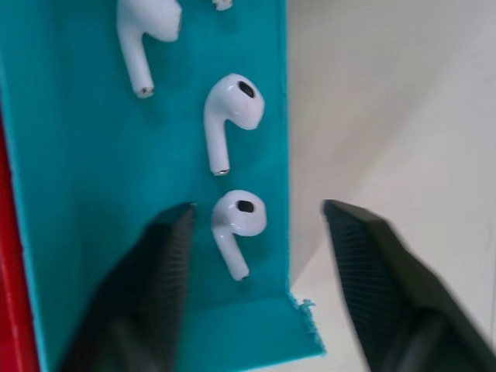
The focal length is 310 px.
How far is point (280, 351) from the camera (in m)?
0.109
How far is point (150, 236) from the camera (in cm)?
7.4
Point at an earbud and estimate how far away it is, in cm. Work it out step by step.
Pixel: (236, 221)
Edge pixels: (224, 259), (249, 192)
Apparent size = sqrt((249 - 224)^2 + (259 - 192)^2) = 72 px
Physical size: about 2.9 cm
Distance from the camera = focal length * physical size / apparent size = 310 * 2.9 / 72 = 12.5 cm
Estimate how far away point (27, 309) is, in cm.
8.3
